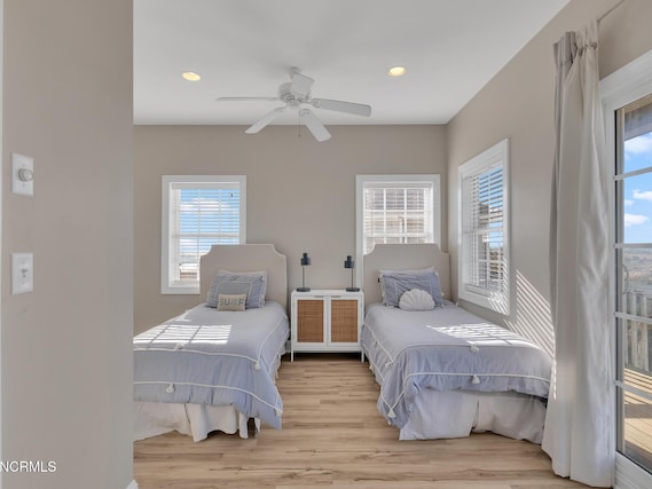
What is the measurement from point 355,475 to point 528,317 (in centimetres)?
172

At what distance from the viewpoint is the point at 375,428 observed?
2.52m

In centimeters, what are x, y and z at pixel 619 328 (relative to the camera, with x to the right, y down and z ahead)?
(159, 45, 200)

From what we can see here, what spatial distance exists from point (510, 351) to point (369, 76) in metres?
2.47

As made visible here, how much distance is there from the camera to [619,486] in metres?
1.91

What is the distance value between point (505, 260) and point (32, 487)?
10.6 feet

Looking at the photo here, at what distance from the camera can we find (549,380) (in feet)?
7.76

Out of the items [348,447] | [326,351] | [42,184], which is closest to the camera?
[42,184]

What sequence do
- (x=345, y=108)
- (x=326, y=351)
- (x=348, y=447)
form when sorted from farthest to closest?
(x=326, y=351) > (x=345, y=108) > (x=348, y=447)

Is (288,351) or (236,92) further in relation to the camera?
(288,351)

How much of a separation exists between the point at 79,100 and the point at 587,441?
2.80 m

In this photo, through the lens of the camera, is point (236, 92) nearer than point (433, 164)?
Yes

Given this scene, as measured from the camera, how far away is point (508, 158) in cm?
310

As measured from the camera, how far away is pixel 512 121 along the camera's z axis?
119 inches

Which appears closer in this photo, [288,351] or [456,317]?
[456,317]

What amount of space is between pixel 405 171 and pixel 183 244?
2937 millimetres

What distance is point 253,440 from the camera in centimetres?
237

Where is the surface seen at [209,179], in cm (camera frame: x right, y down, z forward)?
(-146, -81, 448)

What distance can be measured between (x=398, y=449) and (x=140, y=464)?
156cm

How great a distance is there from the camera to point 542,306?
2.61 metres

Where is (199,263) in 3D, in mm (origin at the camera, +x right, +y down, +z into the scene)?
(-1538, 237, 4387)

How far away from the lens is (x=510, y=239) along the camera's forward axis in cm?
308

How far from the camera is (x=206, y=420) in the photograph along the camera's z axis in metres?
2.39
